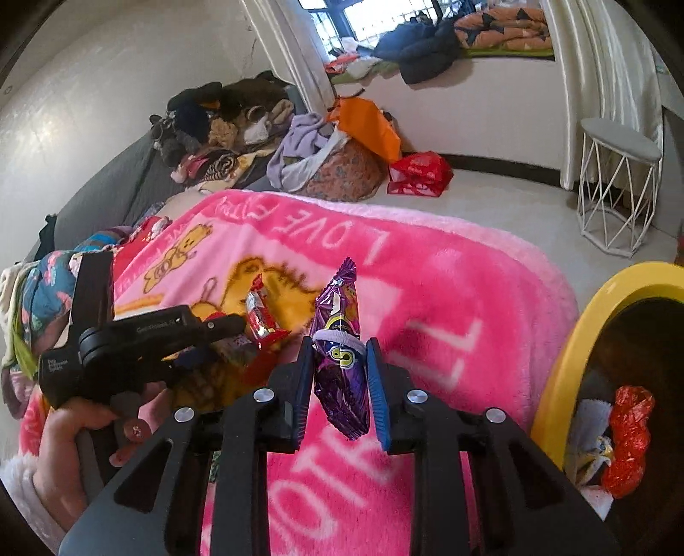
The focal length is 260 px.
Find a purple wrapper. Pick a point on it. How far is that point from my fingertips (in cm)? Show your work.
Where the fingertips would meet: pixel (342, 353), depth ≈ 12.9 cm
Purple wrapper: pixel (340, 387), depth ≈ 10.4 cm
Forward = object depth - fingertip depth = 10.4 - 12.9 = -2.5 cm
Right of the fingertips ≈ -0.1 cm
Down from the fingertips ≈ 0.8 cm
Total distance = √(forward² + right² + down²) = √((-2.5)² + (-0.1)² + 0.8²) = 2.6 cm
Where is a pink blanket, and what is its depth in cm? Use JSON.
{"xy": [461, 303], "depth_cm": 17.1}
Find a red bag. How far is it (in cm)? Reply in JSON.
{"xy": [423, 174], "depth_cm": 121.8}
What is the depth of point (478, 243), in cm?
20.6
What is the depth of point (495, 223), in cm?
94.0
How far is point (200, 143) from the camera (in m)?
1.27
